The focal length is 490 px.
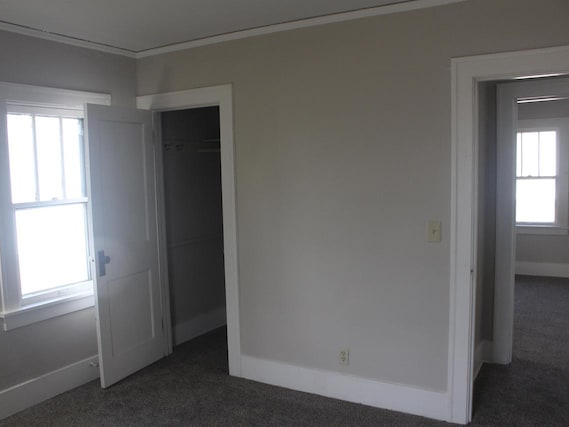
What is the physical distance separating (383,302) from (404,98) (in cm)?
129

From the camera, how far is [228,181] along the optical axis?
3.65 meters

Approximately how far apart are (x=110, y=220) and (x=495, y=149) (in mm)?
3002

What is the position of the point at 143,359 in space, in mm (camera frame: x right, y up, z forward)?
(-1116, -1156, 3902)

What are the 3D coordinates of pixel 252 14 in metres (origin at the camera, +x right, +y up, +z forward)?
(-0.20, 1.24, 3.09)

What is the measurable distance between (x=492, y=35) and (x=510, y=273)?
197cm

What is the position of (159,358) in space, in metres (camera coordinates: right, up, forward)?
(-1.04, -1.20, 4.08)

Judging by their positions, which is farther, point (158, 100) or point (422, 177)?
point (158, 100)

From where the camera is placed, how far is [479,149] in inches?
137

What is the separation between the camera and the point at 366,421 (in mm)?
3036

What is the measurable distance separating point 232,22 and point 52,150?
5.08ft

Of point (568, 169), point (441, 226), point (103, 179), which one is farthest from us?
point (568, 169)

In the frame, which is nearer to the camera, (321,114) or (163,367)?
(321,114)

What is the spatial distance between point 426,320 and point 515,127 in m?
1.77

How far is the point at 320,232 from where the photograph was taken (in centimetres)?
336

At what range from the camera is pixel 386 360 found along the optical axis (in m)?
3.21

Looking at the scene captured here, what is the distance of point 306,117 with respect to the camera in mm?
3341

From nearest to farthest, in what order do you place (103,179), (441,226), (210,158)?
1. (441,226)
2. (103,179)
3. (210,158)

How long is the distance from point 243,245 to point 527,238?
492 centimetres

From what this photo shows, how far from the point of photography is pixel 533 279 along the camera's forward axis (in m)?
6.62

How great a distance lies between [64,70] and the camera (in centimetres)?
351

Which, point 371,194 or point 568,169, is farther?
point 568,169

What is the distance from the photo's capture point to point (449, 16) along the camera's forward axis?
9.33 ft
